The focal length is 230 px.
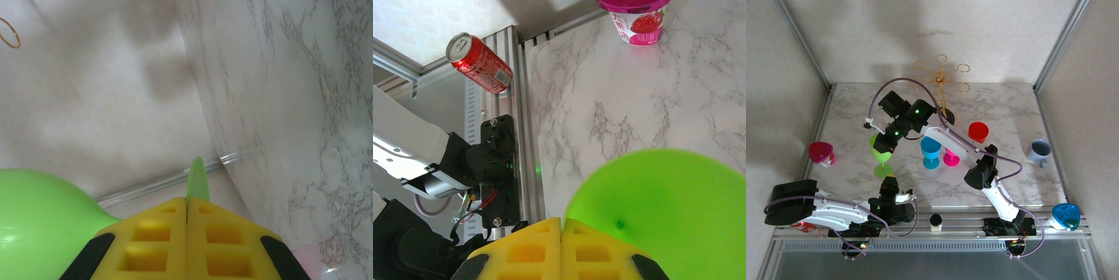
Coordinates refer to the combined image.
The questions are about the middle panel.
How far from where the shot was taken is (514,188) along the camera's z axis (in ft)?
1.270

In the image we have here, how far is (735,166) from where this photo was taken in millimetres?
276

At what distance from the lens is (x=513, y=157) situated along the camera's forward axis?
0.406m

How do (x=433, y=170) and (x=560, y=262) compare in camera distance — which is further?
(x=433, y=170)

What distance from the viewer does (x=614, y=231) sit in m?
0.118

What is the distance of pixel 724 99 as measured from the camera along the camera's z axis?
29.9 cm

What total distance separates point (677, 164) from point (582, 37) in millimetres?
377

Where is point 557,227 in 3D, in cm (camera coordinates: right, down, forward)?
(-0.1, 3.0, 8.1)

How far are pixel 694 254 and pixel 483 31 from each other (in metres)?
0.553

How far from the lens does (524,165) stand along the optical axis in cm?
40.1

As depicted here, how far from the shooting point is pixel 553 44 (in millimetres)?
441

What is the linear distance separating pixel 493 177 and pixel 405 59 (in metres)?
0.418

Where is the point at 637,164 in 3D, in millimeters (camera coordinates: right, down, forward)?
(36, 10, 104)

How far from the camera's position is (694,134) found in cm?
30.3

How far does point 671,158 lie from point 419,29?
0.573 metres

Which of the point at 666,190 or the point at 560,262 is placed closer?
the point at 560,262

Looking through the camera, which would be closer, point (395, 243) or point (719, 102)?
point (395, 243)

